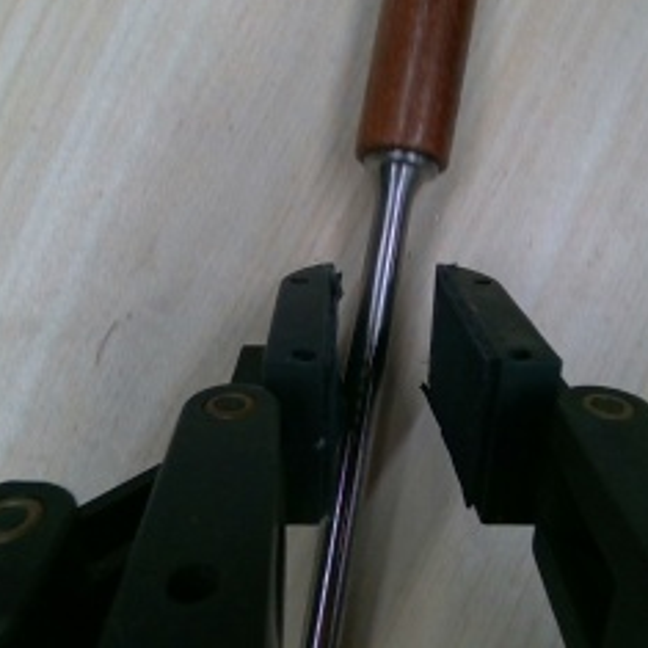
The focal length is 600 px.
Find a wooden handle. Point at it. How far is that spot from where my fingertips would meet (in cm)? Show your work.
Where the fingertips would meet: at (399, 351), depth ≈ 11.2 cm
Wooden handle: at (428, 12), depth ≈ 9.6 cm
Forward = object depth − fingertip depth = 9.6 − 11.2 = -1.6 cm
Right of the fingertips ≈ 0.3 cm
Down from the fingertips ≈ -5.6 cm
Total distance = √(forward² + right² + down²) = √((-1.6)² + 0.3² + (-5.6)²) = 5.8 cm
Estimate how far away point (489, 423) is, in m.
0.078
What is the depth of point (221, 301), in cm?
11.9
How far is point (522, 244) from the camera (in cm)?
12.2
